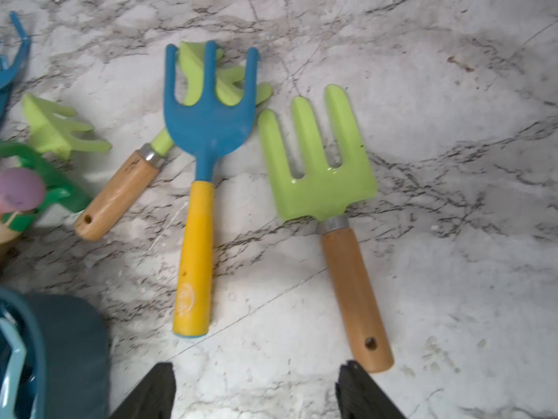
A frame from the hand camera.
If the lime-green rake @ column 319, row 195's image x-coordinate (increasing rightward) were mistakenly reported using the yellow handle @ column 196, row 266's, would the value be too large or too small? too small
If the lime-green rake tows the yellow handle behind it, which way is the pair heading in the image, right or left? right
